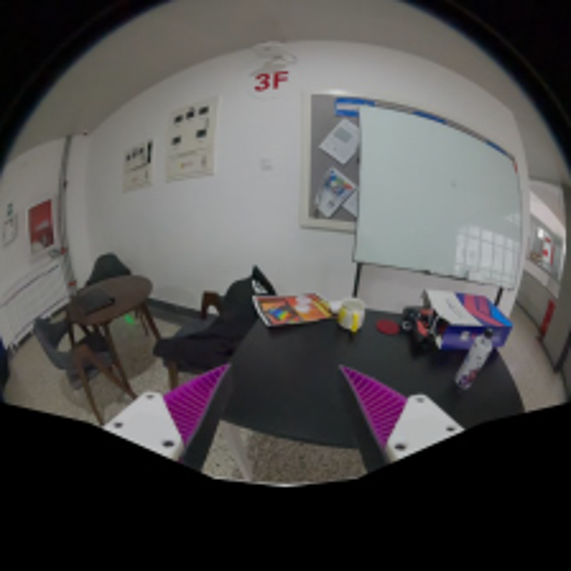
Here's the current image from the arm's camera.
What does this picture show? A two-fingered gripper faces a dark table holding a book or magazine, a mug, a box and a few other items, in a room with chairs, a smaller round table and a whiteboard.
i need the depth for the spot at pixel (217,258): 1832 mm
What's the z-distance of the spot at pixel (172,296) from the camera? 2188 mm
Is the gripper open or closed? The gripper is open.
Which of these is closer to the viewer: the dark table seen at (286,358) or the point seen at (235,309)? the dark table
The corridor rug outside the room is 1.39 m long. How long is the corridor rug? The corridor rug is 1.39 m long.
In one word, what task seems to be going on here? Grasping
